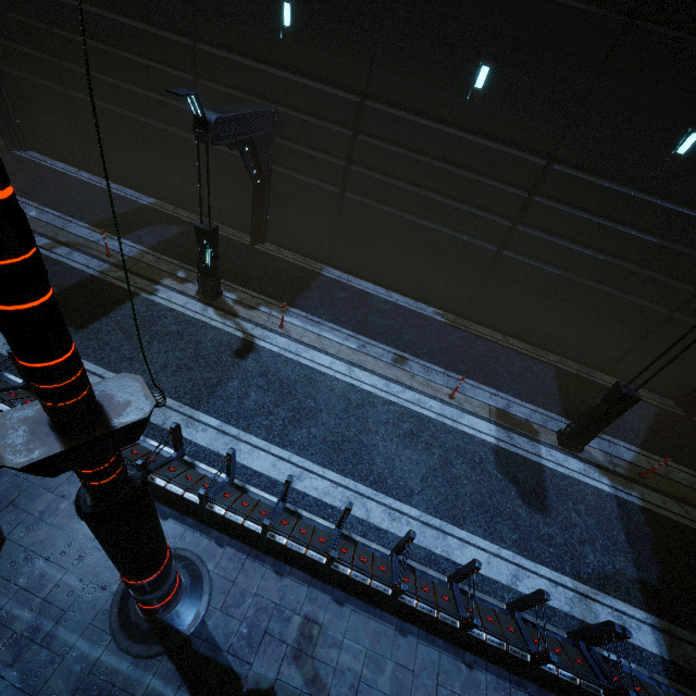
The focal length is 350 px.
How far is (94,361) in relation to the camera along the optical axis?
8.65 metres

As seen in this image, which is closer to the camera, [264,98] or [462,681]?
[462,681]

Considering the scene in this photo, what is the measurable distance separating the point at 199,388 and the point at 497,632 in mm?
7738

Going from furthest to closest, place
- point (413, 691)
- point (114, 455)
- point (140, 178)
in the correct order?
1. point (140, 178)
2. point (413, 691)
3. point (114, 455)

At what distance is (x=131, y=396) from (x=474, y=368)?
11153 millimetres

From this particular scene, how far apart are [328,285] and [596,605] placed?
1170 centimetres

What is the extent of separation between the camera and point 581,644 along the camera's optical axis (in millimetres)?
6266

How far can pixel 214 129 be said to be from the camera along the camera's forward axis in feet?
30.4

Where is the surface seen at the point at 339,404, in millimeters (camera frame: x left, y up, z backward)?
(222, -1525, -9477)

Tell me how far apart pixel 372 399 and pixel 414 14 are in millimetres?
10594

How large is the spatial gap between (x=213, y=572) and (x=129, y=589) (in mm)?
1676

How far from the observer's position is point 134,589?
14.2 ft

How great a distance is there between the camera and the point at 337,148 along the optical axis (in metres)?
11.9

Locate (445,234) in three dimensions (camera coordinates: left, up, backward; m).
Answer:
(-3.46, 4.04, -12.38)

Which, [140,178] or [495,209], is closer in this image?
[495,209]

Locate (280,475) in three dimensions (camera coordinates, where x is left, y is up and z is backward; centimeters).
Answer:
(149, -280, -764)

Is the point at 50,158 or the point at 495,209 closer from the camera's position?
the point at 495,209

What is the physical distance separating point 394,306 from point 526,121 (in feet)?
22.8

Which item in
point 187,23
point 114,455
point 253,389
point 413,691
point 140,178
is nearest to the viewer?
point 114,455

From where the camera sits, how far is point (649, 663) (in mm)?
6641

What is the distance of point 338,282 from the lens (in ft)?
45.9

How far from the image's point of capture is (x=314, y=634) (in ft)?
19.0

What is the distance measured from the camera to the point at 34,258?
1.61 m
